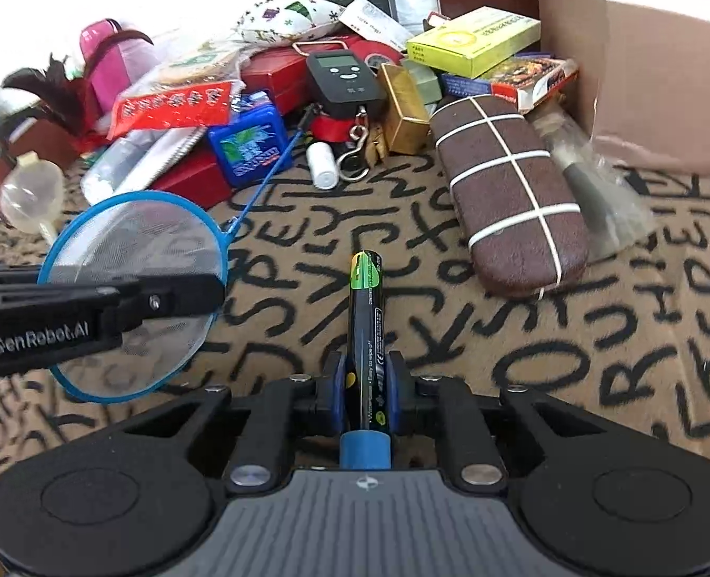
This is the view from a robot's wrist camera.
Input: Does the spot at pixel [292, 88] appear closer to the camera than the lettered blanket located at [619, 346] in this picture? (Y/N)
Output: N
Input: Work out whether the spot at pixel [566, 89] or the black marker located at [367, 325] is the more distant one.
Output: Farther: the spot at pixel [566, 89]
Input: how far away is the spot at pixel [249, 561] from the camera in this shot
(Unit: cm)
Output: Approximately 4.0 cm.
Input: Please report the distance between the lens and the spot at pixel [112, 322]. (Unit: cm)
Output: 10.4 cm or so.
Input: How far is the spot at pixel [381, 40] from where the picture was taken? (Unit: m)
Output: Approximately 0.353 m.
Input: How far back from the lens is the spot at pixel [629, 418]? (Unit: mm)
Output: Its depth is about 126 mm.
